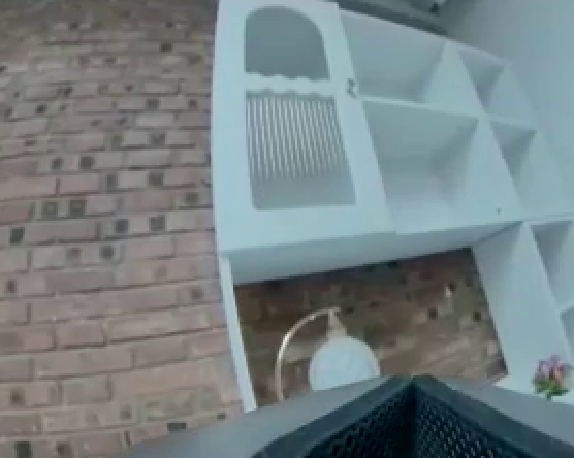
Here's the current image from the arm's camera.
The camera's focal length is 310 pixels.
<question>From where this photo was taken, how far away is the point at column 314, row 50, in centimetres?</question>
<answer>68.4 centimetres</answer>
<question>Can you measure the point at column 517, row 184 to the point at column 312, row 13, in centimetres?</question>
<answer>82.5 centimetres</answer>
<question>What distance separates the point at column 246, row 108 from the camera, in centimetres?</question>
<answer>57.1 centimetres</answer>
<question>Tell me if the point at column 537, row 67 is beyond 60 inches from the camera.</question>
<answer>Nope</answer>
